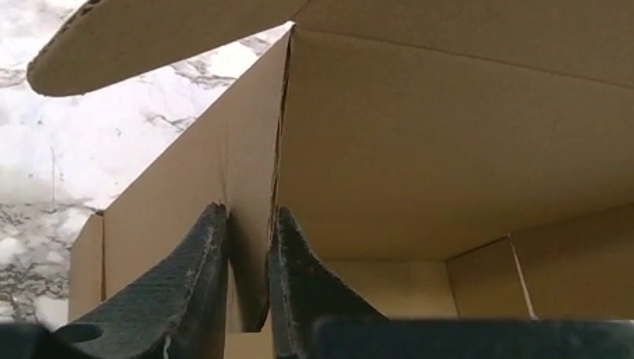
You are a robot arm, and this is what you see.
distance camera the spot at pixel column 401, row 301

37.7 centimetres.

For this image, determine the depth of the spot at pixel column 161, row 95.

36.9 centimetres.

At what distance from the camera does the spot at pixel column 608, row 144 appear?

21.5 centimetres.

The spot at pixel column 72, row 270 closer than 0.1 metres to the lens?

No.

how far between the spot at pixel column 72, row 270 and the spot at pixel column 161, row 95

12.3 centimetres.

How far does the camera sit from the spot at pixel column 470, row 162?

22.0 centimetres.

